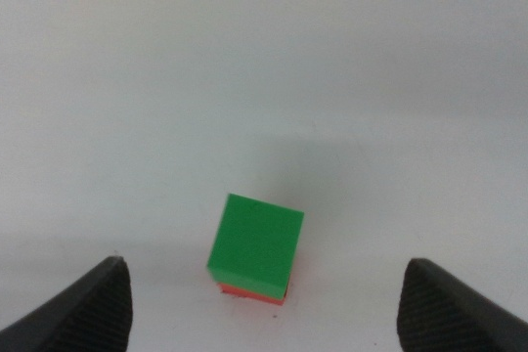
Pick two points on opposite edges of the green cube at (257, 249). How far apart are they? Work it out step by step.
Physical span ≈ 5.1 cm
Opposite edges: (214, 240), (293, 258)
Span in the image = sqrt((293 - 214)^2 + (258 - 240)^2) = 81 px
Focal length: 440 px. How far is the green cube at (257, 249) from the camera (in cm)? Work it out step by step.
Distance = focal length * physical span / span in the image = 440 * 5.1 / 81 = 27.7 cm
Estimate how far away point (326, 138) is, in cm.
41.2
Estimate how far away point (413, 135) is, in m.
0.411
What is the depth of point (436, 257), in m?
0.370
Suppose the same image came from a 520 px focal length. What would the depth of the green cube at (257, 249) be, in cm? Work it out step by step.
Distance = focal length * physical span / span in the image = 520 * 5.1 / 81 = 32.7 cm
